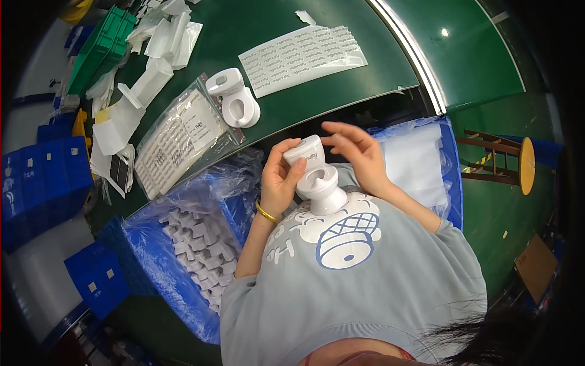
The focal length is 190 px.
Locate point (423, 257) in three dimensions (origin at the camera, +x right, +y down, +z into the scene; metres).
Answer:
(0.167, 0.075, 0.166)

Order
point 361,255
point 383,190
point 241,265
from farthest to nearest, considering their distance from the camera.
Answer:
1. point 241,265
2. point 383,190
3. point 361,255

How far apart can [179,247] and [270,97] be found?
751 millimetres

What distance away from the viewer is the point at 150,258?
59.9 cm

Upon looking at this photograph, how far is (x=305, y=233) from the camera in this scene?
0.828 ft

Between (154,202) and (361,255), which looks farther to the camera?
(154,202)

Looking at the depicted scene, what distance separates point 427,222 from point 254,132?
1.279 ft

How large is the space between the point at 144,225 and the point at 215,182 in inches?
19.14

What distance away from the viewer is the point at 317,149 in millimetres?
295

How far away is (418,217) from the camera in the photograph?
0.890ft

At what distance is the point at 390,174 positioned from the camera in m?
0.858

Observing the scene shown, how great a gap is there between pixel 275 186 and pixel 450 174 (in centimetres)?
99.4

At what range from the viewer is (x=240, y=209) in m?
0.475

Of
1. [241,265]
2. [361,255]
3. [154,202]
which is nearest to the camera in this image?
[361,255]

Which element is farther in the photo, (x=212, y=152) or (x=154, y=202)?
(x=154, y=202)

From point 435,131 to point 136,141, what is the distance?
4.183 feet

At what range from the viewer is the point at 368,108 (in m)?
1.001

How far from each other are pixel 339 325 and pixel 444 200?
99.2 cm

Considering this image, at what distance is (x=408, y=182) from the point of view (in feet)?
2.766

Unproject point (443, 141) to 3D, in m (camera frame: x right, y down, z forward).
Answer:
(0.856, -0.280, 0.687)

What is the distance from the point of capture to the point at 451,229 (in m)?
0.253

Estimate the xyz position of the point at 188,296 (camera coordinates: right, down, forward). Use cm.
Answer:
(-43.1, 46.9, 68.8)
